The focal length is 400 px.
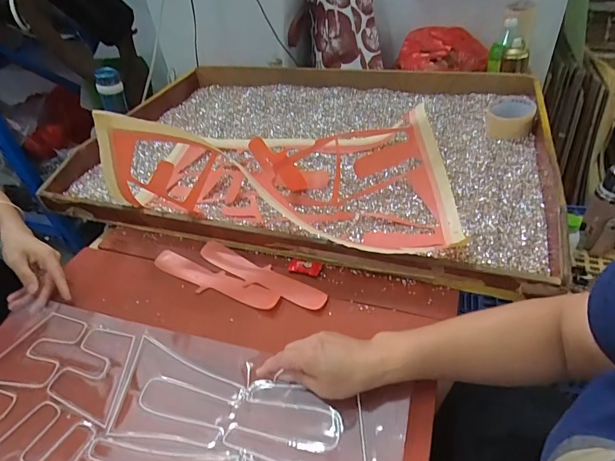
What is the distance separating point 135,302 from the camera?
580 millimetres

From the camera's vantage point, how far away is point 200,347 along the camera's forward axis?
0.50 metres

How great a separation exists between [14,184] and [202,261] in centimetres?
154.0

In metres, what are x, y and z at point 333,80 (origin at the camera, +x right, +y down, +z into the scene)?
(0.066, -0.379, 1.009)

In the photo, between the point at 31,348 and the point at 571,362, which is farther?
the point at 31,348

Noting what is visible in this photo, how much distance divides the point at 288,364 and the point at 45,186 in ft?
2.07

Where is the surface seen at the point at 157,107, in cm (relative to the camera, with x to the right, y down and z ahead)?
(-42.1, -34.5, 111.6)

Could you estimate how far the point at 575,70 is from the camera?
1246mm

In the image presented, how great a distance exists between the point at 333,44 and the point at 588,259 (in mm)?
860

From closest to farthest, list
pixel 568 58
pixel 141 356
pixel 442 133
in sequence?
pixel 141 356
pixel 442 133
pixel 568 58

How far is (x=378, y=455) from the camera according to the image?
1.278ft

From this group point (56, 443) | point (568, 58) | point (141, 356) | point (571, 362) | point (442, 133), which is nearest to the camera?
point (571, 362)

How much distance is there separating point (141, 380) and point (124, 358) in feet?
0.14

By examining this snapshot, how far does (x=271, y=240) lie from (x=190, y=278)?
5.35 inches

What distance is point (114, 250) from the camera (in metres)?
0.68

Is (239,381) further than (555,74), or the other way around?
(555,74)

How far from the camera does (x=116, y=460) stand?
0.42 metres

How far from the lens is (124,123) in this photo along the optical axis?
57.7cm

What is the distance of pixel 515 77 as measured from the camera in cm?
90.5

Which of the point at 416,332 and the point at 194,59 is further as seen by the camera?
the point at 194,59

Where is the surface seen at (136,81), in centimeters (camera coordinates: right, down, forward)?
(-64.1, -56.2, 150.0)

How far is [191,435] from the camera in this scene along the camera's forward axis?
0.43 meters

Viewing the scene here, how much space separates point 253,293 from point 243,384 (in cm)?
14.2
